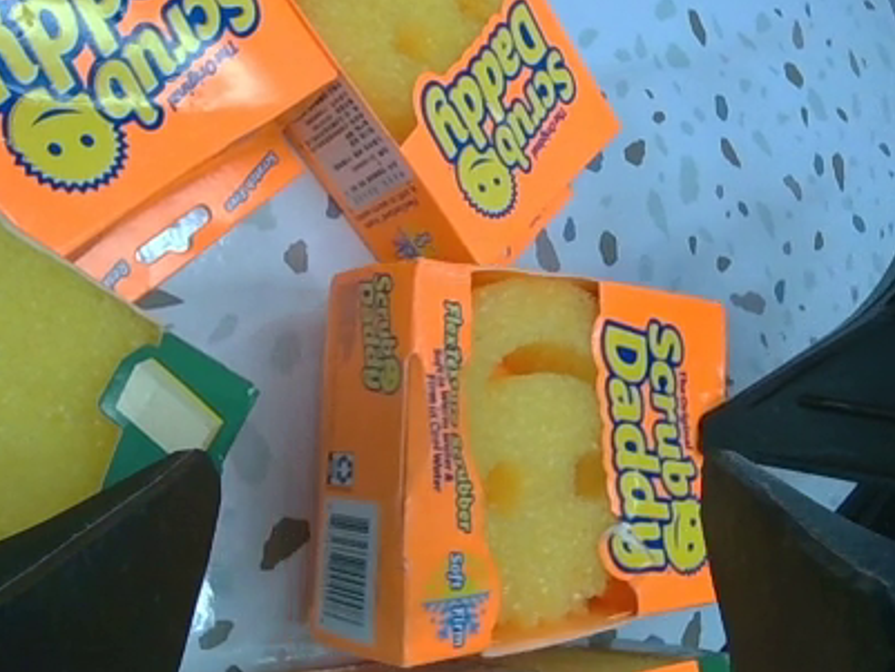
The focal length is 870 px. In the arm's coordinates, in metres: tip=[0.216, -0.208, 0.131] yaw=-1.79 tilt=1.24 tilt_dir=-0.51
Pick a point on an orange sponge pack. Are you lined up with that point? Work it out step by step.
Orange sponge pack: at (512, 485)
Going straight down, the gripper lands at: (247, 502)
Error right in the image ≈ 0.068 m
Error up in the image ≈ 0.007 m
Image right, in the arm's axes = (cos(yaw), sin(yaw)) = (cos(-1.79), sin(-1.79)) = (-0.217, -0.976)
Image up, in the arm's axes = (-sin(yaw), cos(yaw)) = (0.976, -0.217)
Move = error right * image right + error up * image up = 0.068 * (-0.217, -0.976) + 0.007 * (0.976, -0.217) = (-0.008, -0.068) m
Target = tip + move = (0.216, -0.208) + (-0.008, -0.068) = (0.208, -0.276) m
Length of the move = sqrt((-0.008)^2 + (-0.068)^2) = 0.068 m
Lined up (within 0.02 m)? 0.068 >= 0.02, so no
